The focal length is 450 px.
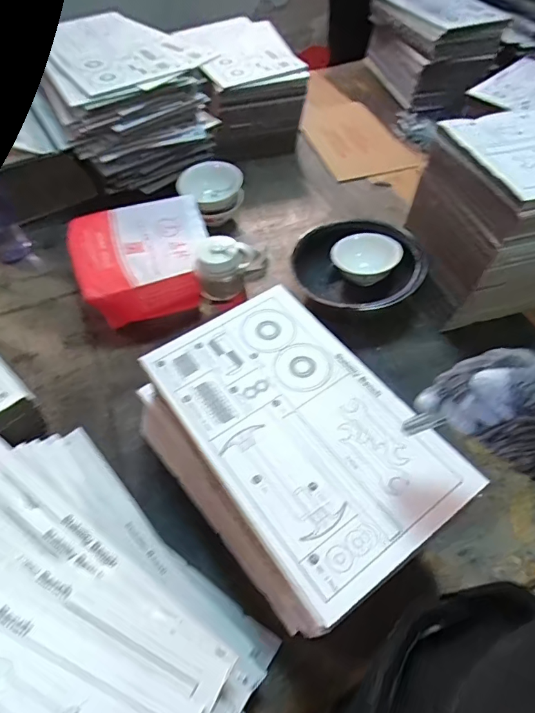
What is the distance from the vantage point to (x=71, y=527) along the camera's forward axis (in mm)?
463

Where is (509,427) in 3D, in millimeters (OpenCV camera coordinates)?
(187, 55, 345)

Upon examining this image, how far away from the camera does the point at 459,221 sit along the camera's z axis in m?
0.736

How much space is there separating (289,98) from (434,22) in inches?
23.57

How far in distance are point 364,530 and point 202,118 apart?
104.3 centimetres

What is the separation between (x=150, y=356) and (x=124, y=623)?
30.9cm

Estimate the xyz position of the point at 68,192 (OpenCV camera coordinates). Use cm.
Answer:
(-47.1, -38.7, 105.4)

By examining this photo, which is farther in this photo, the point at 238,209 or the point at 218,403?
the point at 238,209

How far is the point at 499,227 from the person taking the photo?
653 mm

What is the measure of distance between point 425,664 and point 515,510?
0.345 m

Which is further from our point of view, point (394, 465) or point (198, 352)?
point (198, 352)

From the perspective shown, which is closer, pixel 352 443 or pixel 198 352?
pixel 352 443

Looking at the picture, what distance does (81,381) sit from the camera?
0.811m

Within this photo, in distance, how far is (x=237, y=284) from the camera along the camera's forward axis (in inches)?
30.13

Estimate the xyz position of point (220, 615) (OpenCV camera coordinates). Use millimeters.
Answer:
(-55, 299, 515)

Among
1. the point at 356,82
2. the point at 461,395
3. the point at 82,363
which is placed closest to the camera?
the point at 461,395

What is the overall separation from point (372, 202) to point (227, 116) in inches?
16.86

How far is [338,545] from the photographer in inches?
17.42

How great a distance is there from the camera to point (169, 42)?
1.082 metres

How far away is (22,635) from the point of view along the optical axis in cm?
34.6

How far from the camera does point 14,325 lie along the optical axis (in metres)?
0.887

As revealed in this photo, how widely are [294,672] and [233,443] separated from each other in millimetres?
292

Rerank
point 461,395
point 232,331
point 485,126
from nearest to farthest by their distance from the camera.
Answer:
point 461,395
point 232,331
point 485,126
